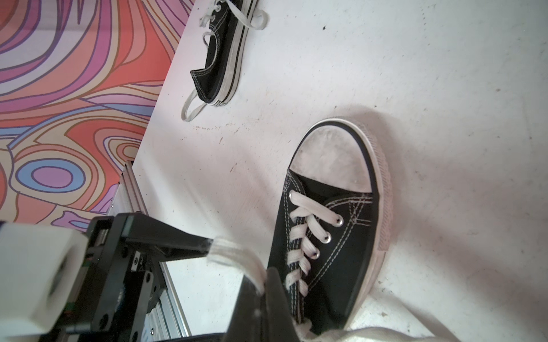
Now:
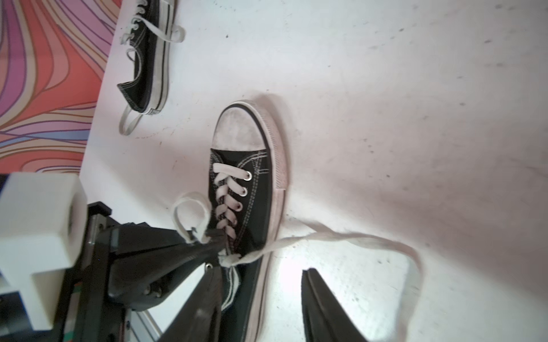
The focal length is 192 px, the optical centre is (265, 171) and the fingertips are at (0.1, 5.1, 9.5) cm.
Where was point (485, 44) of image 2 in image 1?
out of view
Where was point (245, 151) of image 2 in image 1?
[341, 189]
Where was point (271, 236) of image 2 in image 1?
[355, 309]
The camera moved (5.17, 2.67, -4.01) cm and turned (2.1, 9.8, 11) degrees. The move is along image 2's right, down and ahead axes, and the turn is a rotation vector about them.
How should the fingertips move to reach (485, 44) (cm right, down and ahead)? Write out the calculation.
Match in image 1: out of view, so can't triangulate
Estimated depth ≈ 13.5 cm
Right of the camera ≈ 15.5 cm
Down from the camera ≈ -8.3 cm
From the fingertips = (right, down, depth) - fingertips = (15.5, -8.3, 13.5) - (0.1, 5.1, 9.5) = (15.4, -13.4, 4.0) cm
Between the fingers? no
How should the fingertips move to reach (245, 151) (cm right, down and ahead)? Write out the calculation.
Match in image 1: (341, 189)
Lens distortion: small
With the camera's turn undone = (341, 189) rotated by (-2.1, -9.8, -11) degrees = (308, 184)
Shift in x = 308 - 245 = 63 px
Pixels from centre = 308 - 265 = 43 px
Depth = (focal length · move right - pixels from centre · move ahead) / shift = (192 · 5.17 - 43 · (-4.01)) / 63 = (992.64 - (-172.43)) / 63 = 1165.07 / 63 = 18.5 cm
Right of the camera = (x - centre x) · depth / focal length = (245 - 265) · 18.5 / 192 = -1.9 cm
Down from the camera = (y - centre y) · depth / focal length = (151 - 171) · 18.5 / 192 = -1.9 cm
From the fingertips = (right, down, depth) - fingertips = (-1.9, -1.9, 18.5) - (0.1, 5.1, 9.5) = (-2.0, -7.0, 9.0) cm
Between the fingers? no
